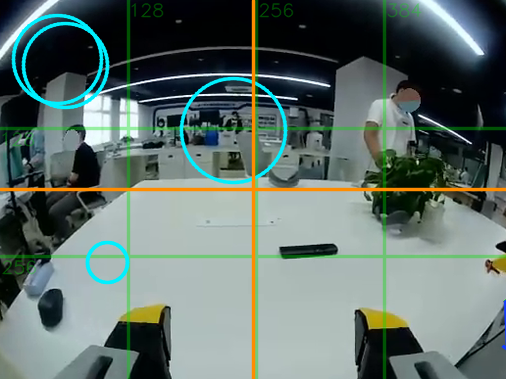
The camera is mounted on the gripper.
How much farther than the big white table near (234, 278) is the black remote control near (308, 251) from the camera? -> ~9 cm
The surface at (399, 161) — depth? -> ~62 cm
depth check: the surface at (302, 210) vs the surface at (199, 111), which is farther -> The surface at (199, 111)
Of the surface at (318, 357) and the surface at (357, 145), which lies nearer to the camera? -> The surface at (318, 357)
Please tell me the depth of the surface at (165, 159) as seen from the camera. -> ~258 cm
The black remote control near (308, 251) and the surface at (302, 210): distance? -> ~30 cm
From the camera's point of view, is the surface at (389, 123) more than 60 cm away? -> Yes
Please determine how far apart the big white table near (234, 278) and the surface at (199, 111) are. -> ~520 cm
